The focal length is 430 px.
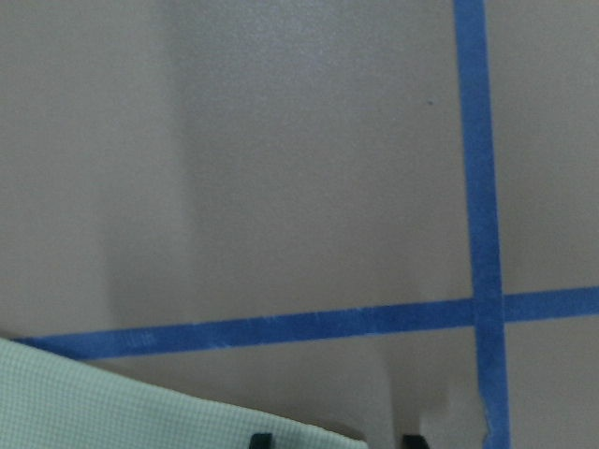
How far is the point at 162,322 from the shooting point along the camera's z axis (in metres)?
0.15

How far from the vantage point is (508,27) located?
0.14 meters

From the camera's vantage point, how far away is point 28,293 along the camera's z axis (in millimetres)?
154

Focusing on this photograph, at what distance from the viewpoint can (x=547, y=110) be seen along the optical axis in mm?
145

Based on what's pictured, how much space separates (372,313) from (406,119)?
0.222ft

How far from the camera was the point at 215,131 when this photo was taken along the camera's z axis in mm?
148

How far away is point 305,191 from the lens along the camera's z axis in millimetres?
149

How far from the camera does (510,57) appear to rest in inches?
5.68

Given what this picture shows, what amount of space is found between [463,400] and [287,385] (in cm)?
6.2

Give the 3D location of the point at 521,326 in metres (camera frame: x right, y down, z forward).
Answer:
(0.077, 0.036, 0.150)

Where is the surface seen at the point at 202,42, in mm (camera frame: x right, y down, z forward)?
(-33, -61, 147)

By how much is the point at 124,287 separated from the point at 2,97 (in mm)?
78

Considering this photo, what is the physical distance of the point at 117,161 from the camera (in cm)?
15.0

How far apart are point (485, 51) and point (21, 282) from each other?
179mm

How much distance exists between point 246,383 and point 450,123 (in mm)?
115

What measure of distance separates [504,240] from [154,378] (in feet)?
0.43

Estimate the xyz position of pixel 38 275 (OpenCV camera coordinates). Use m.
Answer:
(-0.093, 0.019, 0.153)

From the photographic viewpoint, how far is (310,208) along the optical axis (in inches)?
5.88
